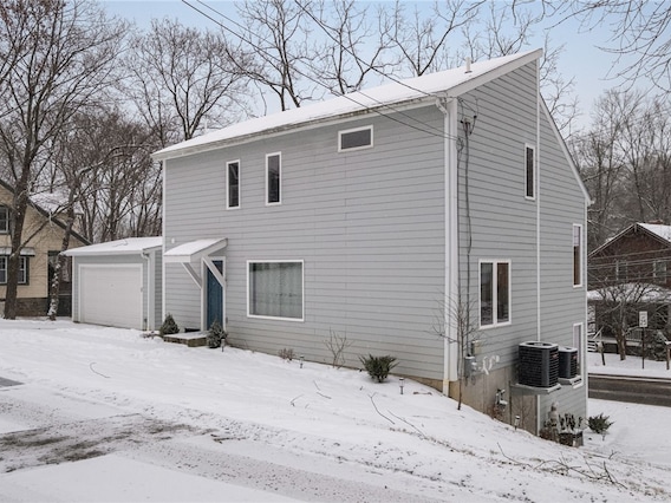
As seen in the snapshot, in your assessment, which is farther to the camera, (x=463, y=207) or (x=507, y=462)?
(x=463, y=207)

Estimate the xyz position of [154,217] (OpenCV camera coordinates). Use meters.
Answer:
(-11.18, -2.08, 34.15)

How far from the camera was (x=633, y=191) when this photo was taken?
36621 mm

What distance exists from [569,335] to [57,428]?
38.9 ft

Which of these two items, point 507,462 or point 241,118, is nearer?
point 507,462

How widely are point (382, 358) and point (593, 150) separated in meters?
29.4

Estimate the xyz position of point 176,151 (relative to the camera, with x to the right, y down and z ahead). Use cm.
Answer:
(-435, -274, 1517)

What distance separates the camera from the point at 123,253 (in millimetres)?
17651

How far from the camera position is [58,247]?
3064 cm

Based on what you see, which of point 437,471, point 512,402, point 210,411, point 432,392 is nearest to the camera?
point 437,471

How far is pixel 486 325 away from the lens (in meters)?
10.9

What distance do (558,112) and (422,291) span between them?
59.9 feet

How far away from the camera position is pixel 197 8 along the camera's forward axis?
8.13m

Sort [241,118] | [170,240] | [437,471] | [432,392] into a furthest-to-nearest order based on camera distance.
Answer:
[241,118], [170,240], [432,392], [437,471]

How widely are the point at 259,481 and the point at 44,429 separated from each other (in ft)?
11.0

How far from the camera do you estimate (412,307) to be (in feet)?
34.1

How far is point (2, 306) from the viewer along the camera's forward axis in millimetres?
26535

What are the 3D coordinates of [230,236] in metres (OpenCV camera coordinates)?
(-2.62, -0.37, 13.86)

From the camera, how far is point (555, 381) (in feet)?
38.3

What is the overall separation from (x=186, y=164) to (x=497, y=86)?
846 centimetres

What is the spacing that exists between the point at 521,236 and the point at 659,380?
51.8 ft

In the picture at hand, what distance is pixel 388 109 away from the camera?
1057 cm

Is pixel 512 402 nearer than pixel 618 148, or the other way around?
pixel 512 402
